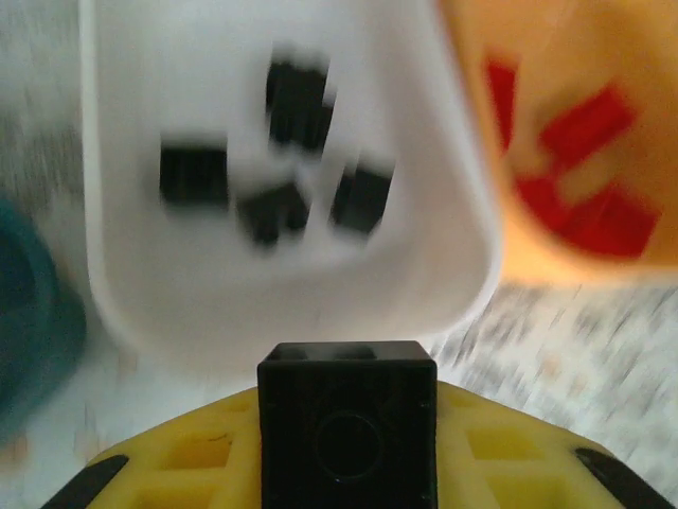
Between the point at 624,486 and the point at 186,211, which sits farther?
the point at 186,211

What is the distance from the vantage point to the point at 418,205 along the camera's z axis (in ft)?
0.772

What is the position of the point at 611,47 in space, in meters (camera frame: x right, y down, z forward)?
(0.201, -0.155, 0.304)

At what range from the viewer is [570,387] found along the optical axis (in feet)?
0.769

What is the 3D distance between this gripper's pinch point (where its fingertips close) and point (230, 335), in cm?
12.5

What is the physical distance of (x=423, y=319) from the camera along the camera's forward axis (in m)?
0.178

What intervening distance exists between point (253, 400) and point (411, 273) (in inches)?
6.44

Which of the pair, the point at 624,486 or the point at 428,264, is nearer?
the point at 624,486

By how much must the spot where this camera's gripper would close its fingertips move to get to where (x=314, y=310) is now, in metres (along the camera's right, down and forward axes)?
(-0.017, -0.006, 0.123)

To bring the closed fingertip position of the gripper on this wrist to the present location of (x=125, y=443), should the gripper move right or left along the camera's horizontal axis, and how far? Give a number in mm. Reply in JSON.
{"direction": "left", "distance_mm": 38}

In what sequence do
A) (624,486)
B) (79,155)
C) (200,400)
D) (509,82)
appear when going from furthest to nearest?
(509,82)
(79,155)
(200,400)
(624,486)

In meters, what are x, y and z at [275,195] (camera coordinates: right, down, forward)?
(-0.032, -0.028, 0.198)

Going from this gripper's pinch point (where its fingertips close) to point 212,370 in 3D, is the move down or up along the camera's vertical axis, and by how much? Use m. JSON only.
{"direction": "down", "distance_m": 0.022}

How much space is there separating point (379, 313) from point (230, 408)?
0.489ft

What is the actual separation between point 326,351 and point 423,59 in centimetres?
18.8

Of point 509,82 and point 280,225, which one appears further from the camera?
point 509,82

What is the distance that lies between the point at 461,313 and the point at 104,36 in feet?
0.662

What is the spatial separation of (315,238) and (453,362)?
0.102m

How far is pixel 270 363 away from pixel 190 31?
0.826 ft

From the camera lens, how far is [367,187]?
209mm

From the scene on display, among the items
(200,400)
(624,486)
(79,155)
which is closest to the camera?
(624,486)

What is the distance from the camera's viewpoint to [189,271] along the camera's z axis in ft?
0.686

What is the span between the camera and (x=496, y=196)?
18.5cm

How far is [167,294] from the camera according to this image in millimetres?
204

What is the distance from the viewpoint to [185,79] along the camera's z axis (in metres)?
0.242

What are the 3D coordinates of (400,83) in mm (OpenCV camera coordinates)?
(34, -100, 240)

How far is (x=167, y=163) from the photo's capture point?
201 millimetres
